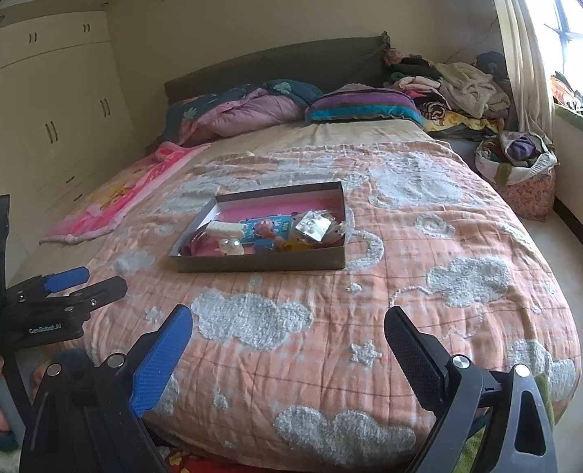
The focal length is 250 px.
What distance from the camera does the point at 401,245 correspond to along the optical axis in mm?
370

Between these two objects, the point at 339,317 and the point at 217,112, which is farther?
the point at 217,112

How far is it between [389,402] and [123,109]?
341.7 cm

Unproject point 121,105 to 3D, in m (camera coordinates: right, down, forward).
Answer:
(-2.043, -1.593, 2.194)

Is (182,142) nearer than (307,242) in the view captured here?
No

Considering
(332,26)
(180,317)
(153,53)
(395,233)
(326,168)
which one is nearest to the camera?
(180,317)

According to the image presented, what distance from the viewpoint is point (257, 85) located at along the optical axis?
146.0cm

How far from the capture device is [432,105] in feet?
4.210

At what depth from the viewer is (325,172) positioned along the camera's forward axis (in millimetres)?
673

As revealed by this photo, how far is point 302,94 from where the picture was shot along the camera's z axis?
132.9cm

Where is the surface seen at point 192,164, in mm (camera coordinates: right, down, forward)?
(-470, -343, 1093)

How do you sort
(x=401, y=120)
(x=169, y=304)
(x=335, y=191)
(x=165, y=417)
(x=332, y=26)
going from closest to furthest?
(x=165, y=417) < (x=169, y=304) < (x=335, y=191) < (x=401, y=120) < (x=332, y=26)

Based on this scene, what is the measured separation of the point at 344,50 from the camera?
1.651 m

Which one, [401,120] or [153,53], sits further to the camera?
[153,53]

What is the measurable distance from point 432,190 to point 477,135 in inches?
53.86

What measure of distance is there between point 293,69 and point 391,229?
2005 mm

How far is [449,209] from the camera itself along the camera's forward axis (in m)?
0.423

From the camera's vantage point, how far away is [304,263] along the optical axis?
0.366 m

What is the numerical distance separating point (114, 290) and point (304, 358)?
21.0cm

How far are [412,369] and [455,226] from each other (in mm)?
389

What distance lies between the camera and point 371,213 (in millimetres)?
462

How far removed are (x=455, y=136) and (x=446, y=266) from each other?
151.9 cm

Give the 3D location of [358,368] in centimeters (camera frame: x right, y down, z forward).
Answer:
(7.3, 14.2, 23.8)
